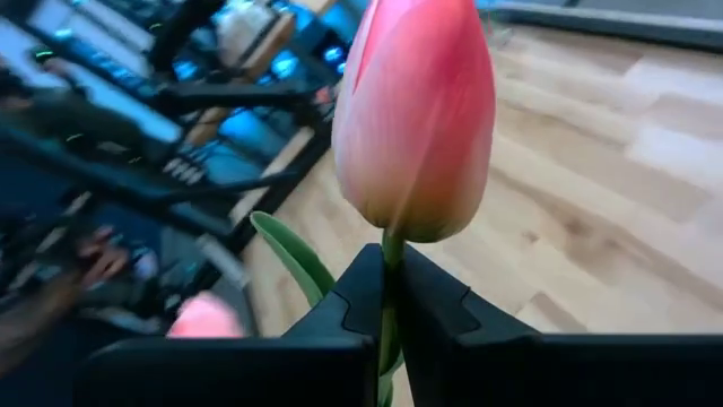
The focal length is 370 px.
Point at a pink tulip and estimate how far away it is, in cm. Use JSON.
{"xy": [415, 105], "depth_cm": 8.0}
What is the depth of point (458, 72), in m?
0.077
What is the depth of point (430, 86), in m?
0.078
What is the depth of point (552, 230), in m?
0.452
